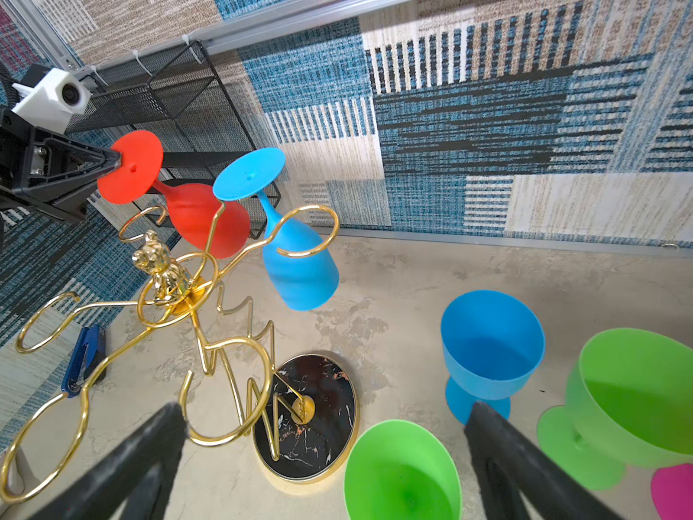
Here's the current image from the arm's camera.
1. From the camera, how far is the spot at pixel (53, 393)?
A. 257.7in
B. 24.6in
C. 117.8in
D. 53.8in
B.
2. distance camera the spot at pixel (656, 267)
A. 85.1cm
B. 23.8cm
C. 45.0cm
C.
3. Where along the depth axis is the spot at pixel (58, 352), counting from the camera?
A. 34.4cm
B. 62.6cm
B.
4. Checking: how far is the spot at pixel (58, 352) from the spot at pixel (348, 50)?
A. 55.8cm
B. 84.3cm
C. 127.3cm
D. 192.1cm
B.
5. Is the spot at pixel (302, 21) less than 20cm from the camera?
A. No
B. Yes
A.
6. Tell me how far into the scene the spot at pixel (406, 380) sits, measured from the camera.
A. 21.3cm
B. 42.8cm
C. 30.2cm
B.
